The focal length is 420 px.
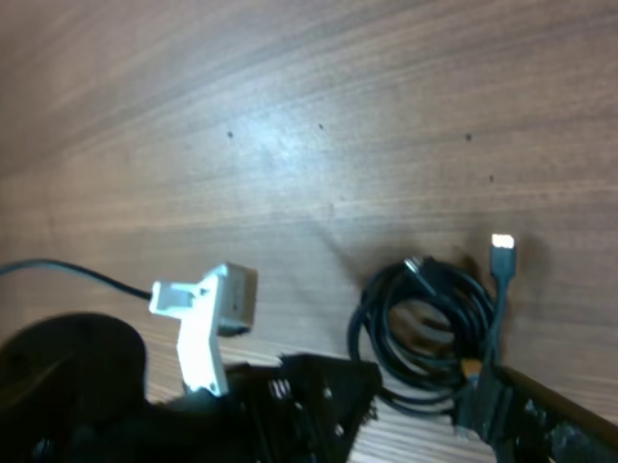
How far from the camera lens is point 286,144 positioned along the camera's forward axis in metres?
0.385

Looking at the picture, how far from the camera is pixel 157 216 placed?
1.583ft

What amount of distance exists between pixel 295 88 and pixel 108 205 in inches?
12.03

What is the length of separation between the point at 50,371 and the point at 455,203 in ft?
0.960

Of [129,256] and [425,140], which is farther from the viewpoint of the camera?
[129,256]

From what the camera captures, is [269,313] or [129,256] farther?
[129,256]

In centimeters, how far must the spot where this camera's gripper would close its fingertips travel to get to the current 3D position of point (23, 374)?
11.0

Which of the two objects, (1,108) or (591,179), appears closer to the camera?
(591,179)

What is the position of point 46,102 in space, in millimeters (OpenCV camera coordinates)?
(-372, -184, 568)

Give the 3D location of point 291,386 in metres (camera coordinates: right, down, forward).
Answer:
(-0.010, 0.086, 0.231)

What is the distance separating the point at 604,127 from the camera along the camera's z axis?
271mm

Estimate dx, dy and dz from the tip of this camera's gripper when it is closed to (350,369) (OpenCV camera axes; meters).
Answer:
(0.031, 0.050, 0.164)

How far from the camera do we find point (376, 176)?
347 millimetres

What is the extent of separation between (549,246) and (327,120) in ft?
0.638

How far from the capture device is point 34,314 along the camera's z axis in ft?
2.176

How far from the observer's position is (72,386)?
0.089 m

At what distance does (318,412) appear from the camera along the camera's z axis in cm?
22.5

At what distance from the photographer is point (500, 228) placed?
30.7cm

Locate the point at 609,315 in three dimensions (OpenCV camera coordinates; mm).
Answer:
(196, 55, 282)

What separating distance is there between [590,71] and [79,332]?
0.324 m

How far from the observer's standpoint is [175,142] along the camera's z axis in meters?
0.453

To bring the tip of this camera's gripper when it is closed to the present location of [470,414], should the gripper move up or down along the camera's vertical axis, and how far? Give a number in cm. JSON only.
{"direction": "down", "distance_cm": 9.4}

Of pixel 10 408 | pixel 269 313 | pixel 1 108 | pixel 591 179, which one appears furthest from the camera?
pixel 1 108

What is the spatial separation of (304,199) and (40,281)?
508 mm

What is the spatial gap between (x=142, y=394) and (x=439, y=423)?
0.266m

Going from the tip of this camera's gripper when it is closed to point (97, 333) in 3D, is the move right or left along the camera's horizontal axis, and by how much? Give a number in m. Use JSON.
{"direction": "left", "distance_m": 0.083}

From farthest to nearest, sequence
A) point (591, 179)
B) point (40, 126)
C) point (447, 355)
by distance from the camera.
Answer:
point (40, 126) → point (447, 355) → point (591, 179)
